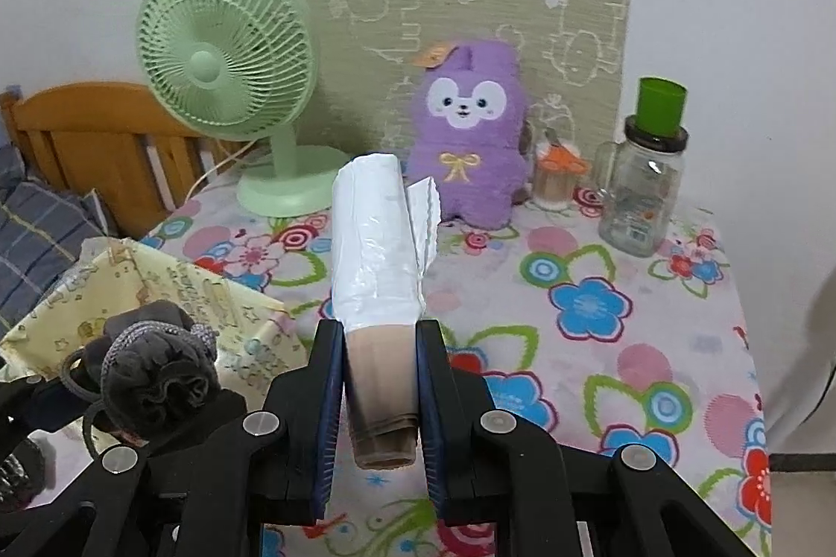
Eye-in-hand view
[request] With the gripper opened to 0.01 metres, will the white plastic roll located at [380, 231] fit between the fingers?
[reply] no
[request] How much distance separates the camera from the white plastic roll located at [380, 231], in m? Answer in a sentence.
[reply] The white plastic roll located at [380, 231] sits 0.137 metres from the camera.
